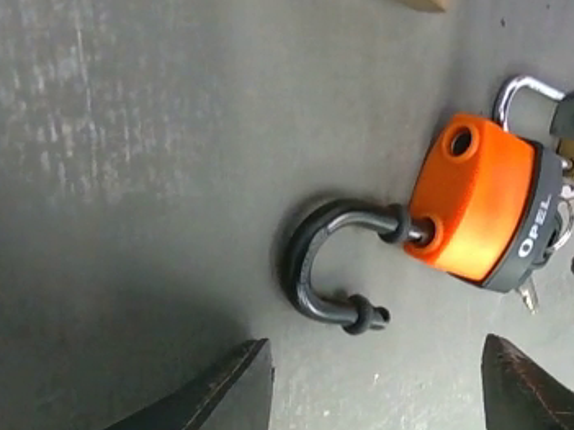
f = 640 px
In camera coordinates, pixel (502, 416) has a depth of 11.4 centimetres.
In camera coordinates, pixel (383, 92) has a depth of 16.1 centimetres.
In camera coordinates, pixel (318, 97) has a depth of 14.6 centimetres.
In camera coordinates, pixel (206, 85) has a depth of 12.7 centimetres.
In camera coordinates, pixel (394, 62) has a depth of 16.1 centimetres.
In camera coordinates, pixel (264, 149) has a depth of 13.9 centimetres.
